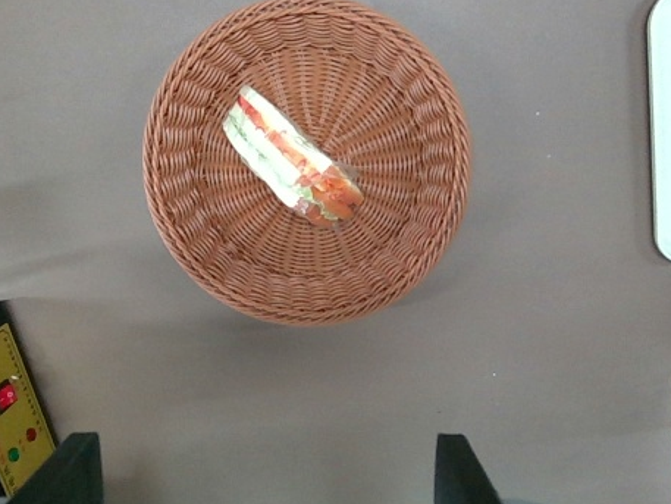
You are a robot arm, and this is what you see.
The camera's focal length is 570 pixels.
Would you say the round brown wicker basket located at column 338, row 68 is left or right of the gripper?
right
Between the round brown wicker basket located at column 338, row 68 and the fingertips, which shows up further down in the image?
the fingertips
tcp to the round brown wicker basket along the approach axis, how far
39.7 cm
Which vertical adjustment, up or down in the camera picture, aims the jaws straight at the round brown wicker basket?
up
